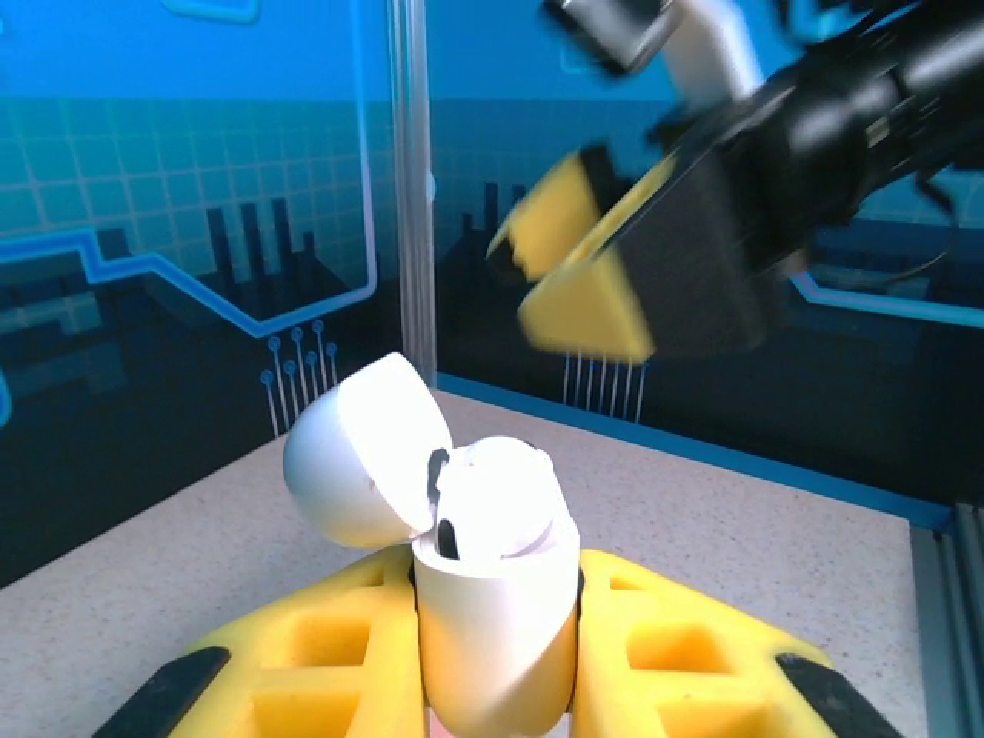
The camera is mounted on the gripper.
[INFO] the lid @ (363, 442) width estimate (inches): 1.0
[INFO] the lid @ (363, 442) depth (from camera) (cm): 7.4
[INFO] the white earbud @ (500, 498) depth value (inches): 3.0
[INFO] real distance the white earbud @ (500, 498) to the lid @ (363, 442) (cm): 1.8
